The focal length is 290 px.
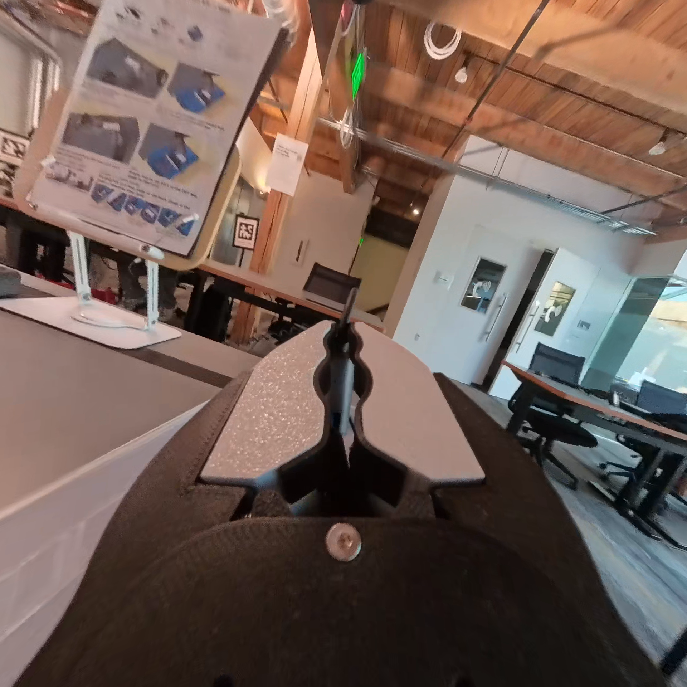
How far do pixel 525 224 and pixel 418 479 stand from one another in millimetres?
5342

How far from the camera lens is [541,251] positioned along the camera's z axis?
437.5 centimetres

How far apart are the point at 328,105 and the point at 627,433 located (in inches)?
180.11

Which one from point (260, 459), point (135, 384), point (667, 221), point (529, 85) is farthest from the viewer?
point (667, 221)

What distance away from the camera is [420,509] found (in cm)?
5.8

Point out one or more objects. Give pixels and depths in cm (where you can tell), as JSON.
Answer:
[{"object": "white stand", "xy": [152, 295], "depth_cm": 52.2}, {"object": "short black cable", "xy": [350, 302]}, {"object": "slim grey USB hub", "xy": [344, 379], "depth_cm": 13.6}, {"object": "white bin wall", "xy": [56, 521], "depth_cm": 11.7}, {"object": "grey table", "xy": [73, 371], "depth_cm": 36.1}]

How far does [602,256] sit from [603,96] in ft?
7.552

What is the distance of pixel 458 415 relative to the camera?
80 mm

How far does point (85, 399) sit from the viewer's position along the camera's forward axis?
319mm

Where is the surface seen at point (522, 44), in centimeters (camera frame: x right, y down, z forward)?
(144.8, -241.4, 233.1)

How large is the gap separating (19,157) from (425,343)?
5199 millimetres

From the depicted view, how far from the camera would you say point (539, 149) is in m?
3.565

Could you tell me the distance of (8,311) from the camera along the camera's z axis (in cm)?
44.5

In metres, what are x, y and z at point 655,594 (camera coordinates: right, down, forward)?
(1.560, 1.252, 1.440)

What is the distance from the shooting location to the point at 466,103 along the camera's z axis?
11.436 feet

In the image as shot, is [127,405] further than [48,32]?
No

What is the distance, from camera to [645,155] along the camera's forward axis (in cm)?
335.1

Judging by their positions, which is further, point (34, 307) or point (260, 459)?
point (34, 307)
